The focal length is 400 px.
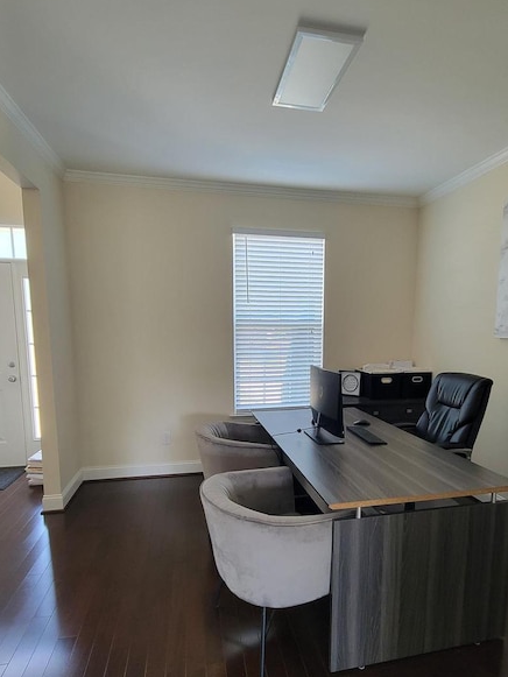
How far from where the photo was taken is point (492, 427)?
3.13m

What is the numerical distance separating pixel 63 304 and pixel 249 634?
2.96m

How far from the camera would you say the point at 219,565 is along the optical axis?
1.62 metres

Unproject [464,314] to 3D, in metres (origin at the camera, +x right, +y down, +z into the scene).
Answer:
(1.87, -0.19, 3.54)

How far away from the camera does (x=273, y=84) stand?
7.96ft

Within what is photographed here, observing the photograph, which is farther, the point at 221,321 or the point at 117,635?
the point at 221,321

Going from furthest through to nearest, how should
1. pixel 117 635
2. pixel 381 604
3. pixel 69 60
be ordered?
pixel 69 60 → pixel 117 635 → pixel 381 604

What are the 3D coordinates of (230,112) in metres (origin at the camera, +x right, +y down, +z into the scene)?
(-0.14, -1.39, 2.75)

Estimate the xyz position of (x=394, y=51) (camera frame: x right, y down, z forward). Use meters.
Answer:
(0.70, -1.38, 2.13)

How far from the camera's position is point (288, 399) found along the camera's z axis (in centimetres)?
424

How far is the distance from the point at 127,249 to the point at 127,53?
6.17 feet

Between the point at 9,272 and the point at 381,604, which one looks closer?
the point at 381,604

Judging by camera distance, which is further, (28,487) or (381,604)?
(28,487)

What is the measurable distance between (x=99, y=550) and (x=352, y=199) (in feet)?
12.6

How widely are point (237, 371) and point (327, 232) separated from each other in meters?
1.69

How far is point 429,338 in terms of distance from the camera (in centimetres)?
406

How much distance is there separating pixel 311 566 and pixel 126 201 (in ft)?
11.6

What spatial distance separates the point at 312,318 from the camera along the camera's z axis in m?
4.25

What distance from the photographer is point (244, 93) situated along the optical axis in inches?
100.0

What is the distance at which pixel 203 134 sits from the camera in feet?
10.1

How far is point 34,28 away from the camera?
2.10m

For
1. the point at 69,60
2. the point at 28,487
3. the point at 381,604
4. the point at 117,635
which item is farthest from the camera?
the point at 28,487

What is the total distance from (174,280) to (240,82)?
1918 millimetres
